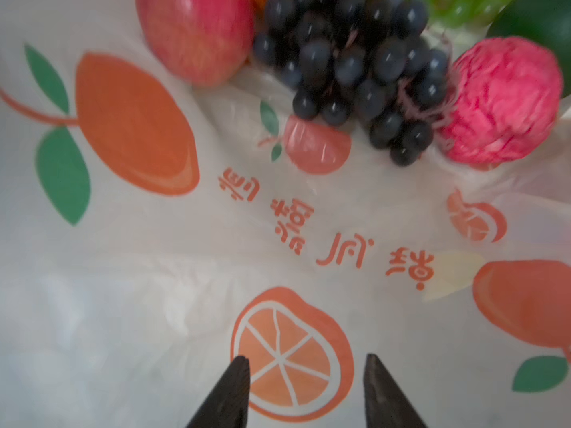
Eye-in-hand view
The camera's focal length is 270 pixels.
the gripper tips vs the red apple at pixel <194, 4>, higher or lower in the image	Lower
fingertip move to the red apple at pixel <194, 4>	Left: 58 mm, up: 115 mm, forward: 107 mm
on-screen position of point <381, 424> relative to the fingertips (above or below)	Below
